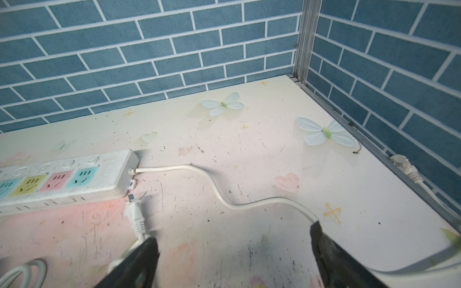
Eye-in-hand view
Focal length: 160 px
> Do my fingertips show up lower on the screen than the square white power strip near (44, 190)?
Yes.
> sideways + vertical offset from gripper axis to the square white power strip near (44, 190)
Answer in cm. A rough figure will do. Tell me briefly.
The gripper should go 29 cm left and 7 cm down.
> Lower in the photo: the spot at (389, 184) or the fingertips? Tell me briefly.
The fingertips are lower in the photo.
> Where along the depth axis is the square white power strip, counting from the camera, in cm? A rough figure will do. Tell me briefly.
Around 25 cm.
